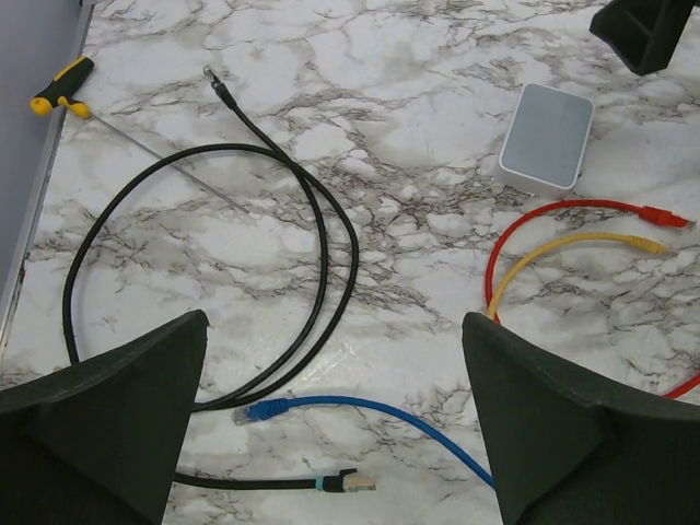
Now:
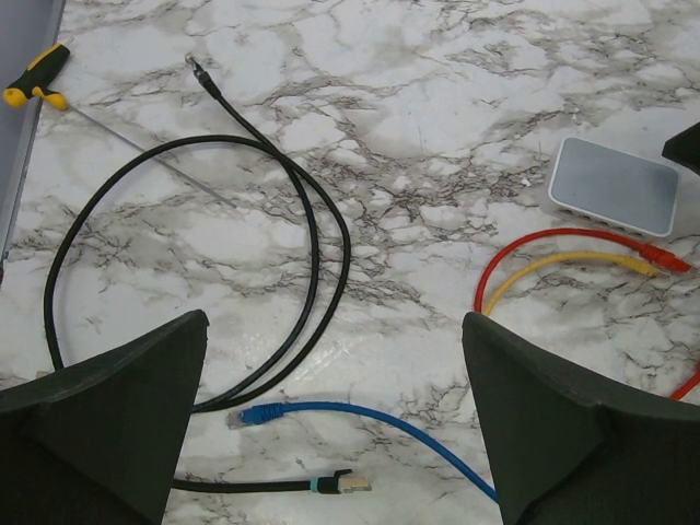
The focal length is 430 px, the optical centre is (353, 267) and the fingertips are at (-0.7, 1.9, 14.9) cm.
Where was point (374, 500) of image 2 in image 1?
[378, 500]
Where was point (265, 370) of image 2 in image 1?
[273, 370]
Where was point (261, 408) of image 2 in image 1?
[267, 403]
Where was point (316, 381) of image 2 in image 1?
[323, 381]
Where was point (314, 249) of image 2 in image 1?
[323, 254]
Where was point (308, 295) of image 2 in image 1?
[316, 298]
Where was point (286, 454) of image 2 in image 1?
[292, 453]
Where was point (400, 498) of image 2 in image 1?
[404, 498]
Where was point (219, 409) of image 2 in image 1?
[227, 407]
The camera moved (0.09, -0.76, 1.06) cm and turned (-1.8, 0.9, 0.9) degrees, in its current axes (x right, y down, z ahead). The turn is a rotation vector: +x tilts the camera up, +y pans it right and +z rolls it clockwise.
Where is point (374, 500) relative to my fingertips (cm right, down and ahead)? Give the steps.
Match in image 1: (378, 500)
Lens distortion: small
With the camera's turn undone = (378, 500) rotated by (1.8, -0.9, -0.9) degrees = (374, 482)
Disparity in y = 482 - 500 = -18 px
Pixels from centre = 482 - 267 = 215 px
Depth = (focal length * move down - pixels from centre * move ahead) / disparity = (430 * (-0.76) - 215 * 1.06) / (-18) = (-326.8 - 227.9) / (-18) = -554.7 / (-18) = 30.8 cm
Right of the camera = (x - centre x) * depth / focal length = (374 - 353) * 30.8 / 430 = 1.5 cm
Down from the camera = (y - centre y) * depth / focal length = (500 - 267) * 30.8 / 430 = 16.7 cm
From the fingertips = (right, down, depth) - fingertips = (1.5, 16.7, 30.8) - (-0.7, 1.9, 14.9) = (2.2, 14.8, 15.9) cm
Between the fingers? no
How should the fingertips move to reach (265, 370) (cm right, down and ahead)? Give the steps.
Match in image 1: (273, 370)
Lens distortion: small
With the camera's turn undone = (273, 370) rotated by (1.8, -0.9, -0.9) degrees = (268, 357)
Disparity in y = 357 - 370 = -13 px
Pixels from centre = 357 - 267 = 90 px
Depth = (focal length * move down - pixels from centre * move ahead) / disparity = (430 * (-0.76) - 90 * 1.06) / (-13) = (-326.8 - 95.4) / (-13) = -422.2 / (-13) = 32.5 cm
Right of the camera = (x - centre x) * depth / focal length = (265 - 353) * 32.5 / 430 = -6.7 cm
Down from the camera = (y - centre y) * depth / focal length = (370 - 267) * 32.5 / 430 = 7.8 cm
From the fingertips = (right, down, depth) - fingertips = (-6.7, 7.8, 32.5) - (-0.7, 1.9, 14.9) = (-6.0, 5.9, 17.6) cm
Between the fingers? no
